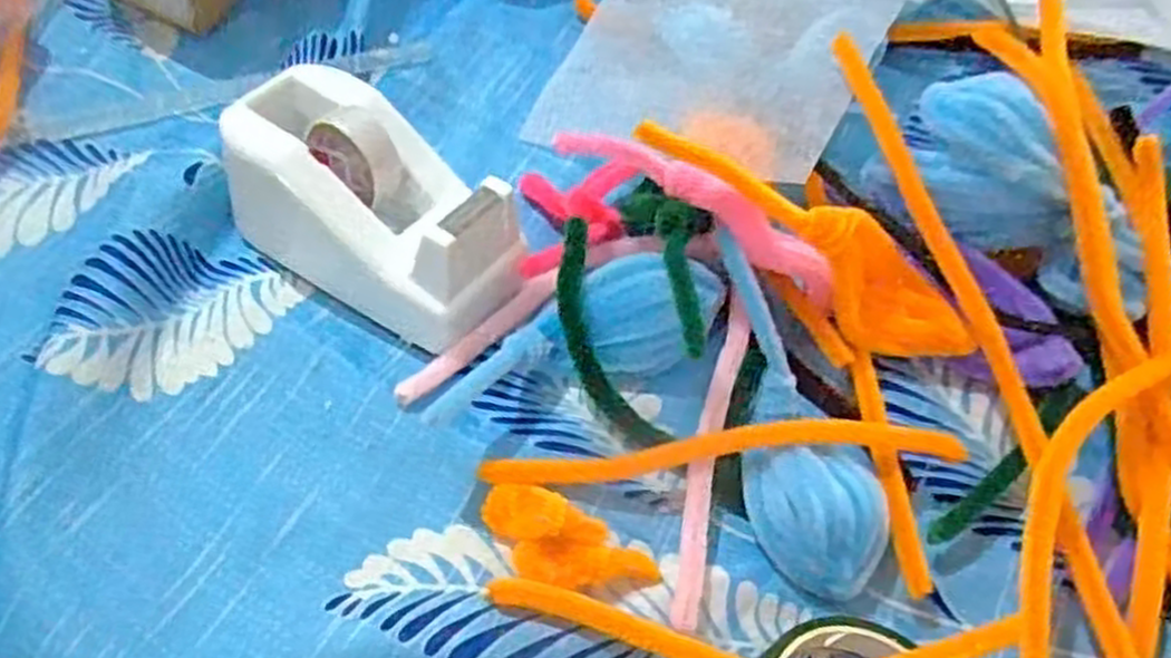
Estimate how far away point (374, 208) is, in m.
0.28
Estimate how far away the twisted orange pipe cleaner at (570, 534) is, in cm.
25.2
